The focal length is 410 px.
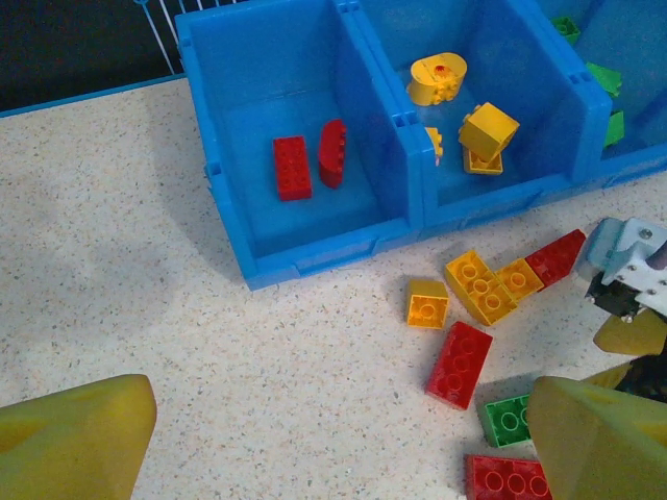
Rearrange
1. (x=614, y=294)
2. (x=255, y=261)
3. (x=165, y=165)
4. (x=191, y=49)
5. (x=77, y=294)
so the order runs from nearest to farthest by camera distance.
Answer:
(x=614, y=294)
(x=255, y=261)
(x=191, y=49)
(x=77, y=294)
(x=165, y=165)

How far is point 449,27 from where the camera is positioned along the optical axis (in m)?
0.436

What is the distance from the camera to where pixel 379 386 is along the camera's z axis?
0.338 m

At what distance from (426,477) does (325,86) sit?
0.398m

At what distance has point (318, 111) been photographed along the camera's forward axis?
0.450m

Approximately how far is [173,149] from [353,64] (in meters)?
0.212

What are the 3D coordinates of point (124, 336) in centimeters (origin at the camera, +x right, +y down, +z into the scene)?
(-18.3, 7.7, 35.3)

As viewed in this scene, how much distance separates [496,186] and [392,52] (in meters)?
0.189

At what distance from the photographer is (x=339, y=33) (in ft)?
1.233

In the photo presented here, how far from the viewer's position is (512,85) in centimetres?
39.3

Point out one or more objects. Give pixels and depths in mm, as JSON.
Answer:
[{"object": "blue tray", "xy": [312, 255], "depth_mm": 326}]

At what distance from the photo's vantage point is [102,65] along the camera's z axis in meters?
0.459

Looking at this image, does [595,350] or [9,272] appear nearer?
[595,350]

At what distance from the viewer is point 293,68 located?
0.427m

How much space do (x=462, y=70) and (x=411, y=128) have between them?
0.183 metres

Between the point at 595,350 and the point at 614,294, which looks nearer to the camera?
the point at 614,294

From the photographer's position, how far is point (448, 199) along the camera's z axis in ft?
1.333

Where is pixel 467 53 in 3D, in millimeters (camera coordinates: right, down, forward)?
(149, -218, 447)
